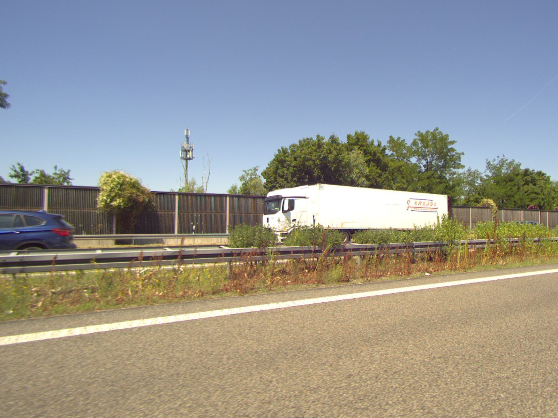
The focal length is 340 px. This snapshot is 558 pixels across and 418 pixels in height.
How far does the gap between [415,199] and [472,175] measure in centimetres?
3721

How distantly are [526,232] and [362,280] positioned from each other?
10.6 meters

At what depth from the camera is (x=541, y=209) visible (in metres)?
52.3

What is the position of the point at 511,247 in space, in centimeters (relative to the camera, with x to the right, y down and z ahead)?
(939, 148, 1323)

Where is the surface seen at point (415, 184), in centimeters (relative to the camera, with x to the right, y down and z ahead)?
(1710, -294, 4172)

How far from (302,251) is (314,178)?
26.4 metres

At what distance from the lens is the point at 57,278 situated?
25.4 ft

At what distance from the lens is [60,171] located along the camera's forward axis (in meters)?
32.9

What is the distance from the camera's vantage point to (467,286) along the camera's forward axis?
6.98m

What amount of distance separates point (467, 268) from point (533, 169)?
65209 mm

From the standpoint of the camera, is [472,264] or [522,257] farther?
[522,257]

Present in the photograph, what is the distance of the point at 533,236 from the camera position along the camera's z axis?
46.3 ft

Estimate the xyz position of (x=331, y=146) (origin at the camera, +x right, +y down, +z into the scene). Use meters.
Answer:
(5.54, -6.28, 35.50)

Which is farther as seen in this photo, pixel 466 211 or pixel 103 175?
pixel 466 211

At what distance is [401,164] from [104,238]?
37.2 metres

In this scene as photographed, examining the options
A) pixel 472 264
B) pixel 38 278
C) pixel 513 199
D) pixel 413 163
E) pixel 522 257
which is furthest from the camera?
pixel 513 199

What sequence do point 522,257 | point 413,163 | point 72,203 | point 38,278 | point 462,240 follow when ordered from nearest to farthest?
point 38,278 < point 462,240 < point 522,257 < point 72,203 < point 413,163

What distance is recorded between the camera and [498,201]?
51.4 meters

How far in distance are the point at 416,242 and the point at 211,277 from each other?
6703 millimetres

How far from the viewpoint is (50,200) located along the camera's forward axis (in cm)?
2342

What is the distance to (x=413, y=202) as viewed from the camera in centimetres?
2724

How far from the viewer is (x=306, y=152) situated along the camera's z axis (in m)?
35.3
